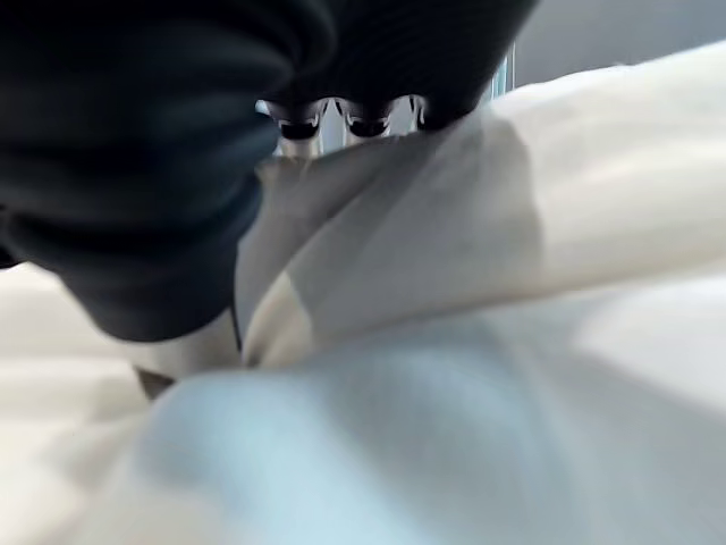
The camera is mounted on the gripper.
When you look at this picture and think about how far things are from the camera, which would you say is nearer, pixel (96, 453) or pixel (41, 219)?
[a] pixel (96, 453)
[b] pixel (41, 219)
b
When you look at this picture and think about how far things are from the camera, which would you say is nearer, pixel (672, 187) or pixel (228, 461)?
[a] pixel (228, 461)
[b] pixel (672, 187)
a
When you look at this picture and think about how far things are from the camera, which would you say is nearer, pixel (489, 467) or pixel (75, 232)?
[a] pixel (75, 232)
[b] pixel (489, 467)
a
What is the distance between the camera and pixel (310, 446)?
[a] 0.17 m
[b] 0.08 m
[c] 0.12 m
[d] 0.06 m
b
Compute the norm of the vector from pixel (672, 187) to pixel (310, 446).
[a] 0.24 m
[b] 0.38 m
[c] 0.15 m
c
